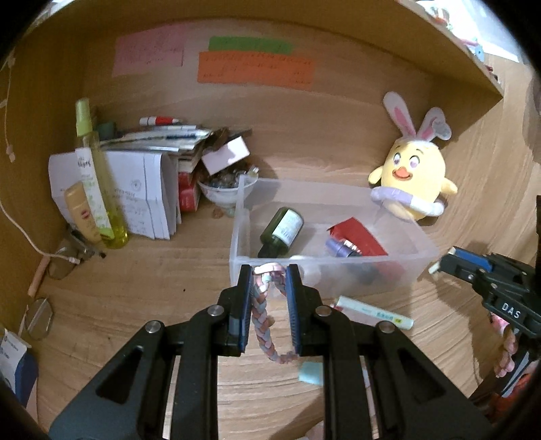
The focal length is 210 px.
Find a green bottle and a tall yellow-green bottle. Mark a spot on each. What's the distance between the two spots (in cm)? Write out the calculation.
Green bottle: pixel (277, 239), depth ~ 24.9 cm
Tall yellow-green bottle: pixel (96, 179), depth ~ 18.8 cm
Gap in the image plane ~ 23.6 cm
Depth gap = 24.9 - 18.8 = 6.1 cm
Distance = sqrt(gap in the image plane**2 + depth gap**2) = sqrt(23.6**2 + 6.1**2) = 24.4 cm
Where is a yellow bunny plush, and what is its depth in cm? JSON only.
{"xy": [412, 173], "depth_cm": 32.5}
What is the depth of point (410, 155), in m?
0.327
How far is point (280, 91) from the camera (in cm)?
32.6
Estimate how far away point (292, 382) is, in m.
0.148
